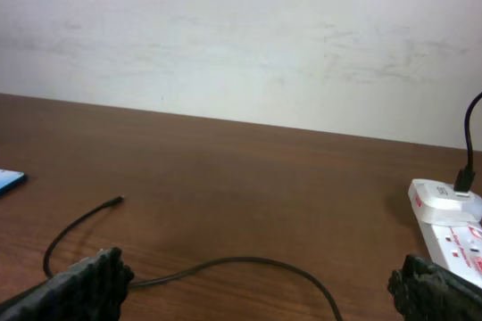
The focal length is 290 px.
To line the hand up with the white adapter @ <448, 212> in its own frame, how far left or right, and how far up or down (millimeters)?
It's 206 mm to the right and 118 mm down in the gripper's frame.

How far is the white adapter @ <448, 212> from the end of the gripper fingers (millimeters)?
That's about 311 mm.

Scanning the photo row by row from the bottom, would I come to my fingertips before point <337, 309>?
No.

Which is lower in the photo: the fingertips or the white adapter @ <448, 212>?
In the photo, the fingertips appear lower than the white adapter @ <448, 212>.

